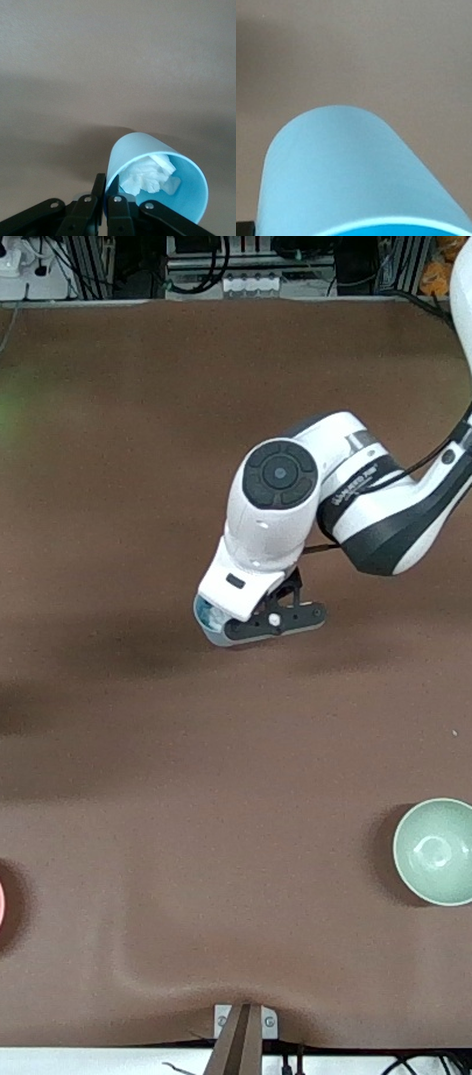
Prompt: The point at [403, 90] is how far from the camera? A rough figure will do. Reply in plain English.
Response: The camera sees the point at [403, 90] at a depth of 40 cm.

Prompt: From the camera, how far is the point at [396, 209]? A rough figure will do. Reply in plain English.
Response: The camera sees the point at [396, 209] at a depth of 12 cm.

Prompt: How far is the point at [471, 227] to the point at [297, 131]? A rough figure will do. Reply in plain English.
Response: The distance of the point at [471, 227] from the point at [297, 131] is about 8 cm.

